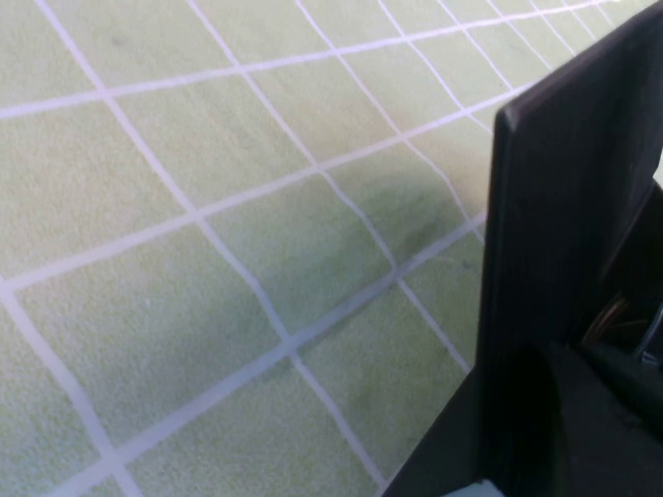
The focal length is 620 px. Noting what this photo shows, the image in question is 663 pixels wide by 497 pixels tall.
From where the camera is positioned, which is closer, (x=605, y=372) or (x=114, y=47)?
(x=605, y=372)

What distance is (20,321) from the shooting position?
0.120m

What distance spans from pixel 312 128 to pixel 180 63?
43 millimetres

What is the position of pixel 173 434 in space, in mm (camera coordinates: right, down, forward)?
(-30, 35, 124)

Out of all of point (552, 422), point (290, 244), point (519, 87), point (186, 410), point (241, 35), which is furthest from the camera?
point (519, 87)

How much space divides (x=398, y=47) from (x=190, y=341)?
16.4 cm

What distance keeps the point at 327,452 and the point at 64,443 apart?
2.16 inches

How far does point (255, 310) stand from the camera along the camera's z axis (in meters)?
0.147

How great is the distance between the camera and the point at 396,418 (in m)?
0.155

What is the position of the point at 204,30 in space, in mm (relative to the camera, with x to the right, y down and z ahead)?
(-38, -69, 192)

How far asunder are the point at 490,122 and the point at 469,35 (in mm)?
57

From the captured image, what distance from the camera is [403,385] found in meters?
0.162

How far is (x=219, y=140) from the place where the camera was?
0.171m

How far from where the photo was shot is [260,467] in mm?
129

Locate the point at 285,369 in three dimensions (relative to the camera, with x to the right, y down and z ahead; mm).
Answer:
(-10, 26, 144)

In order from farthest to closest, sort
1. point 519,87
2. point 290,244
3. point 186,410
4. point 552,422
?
point 519,87, point 290,244, point 186,410, point 552,422

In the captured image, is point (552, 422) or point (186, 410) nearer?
point (552, 422)

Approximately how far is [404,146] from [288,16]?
0.202 ft

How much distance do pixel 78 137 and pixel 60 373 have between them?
59 mm

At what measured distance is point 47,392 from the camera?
0.116 m

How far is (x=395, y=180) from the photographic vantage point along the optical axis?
203mm

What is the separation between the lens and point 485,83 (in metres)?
0.275

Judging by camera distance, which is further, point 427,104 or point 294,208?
point 427,104
